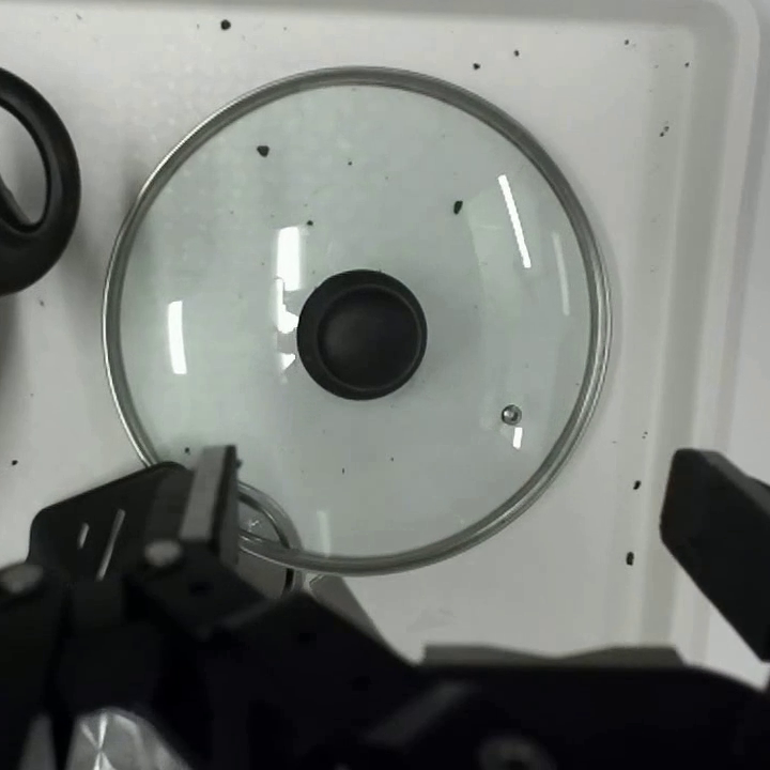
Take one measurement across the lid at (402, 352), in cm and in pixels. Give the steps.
True size ≈ 24.8 cm
Opposite edges: (170, 155), (550, 478)
Apparent size = sqrt((550 - 170)^2 + (478 - 155)^2) = 499 px
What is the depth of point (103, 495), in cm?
38.7
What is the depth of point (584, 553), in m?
0.412
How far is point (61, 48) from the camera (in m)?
0.376
